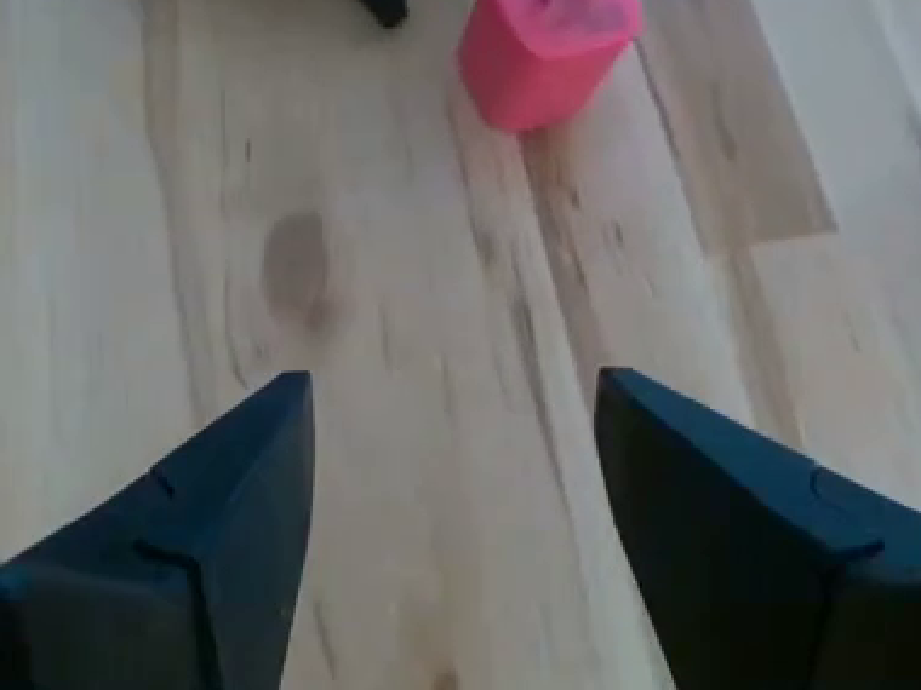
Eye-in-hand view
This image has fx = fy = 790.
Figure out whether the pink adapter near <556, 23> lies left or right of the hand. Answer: Right, as far as I can tell.
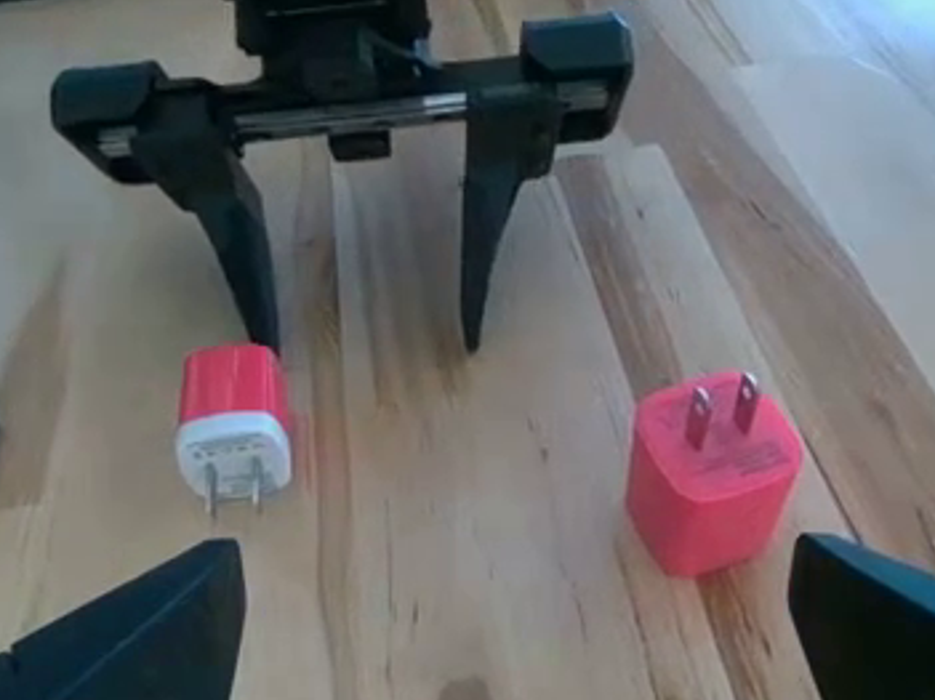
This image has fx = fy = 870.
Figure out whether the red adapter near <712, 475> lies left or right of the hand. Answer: Right, as far as I can tell.
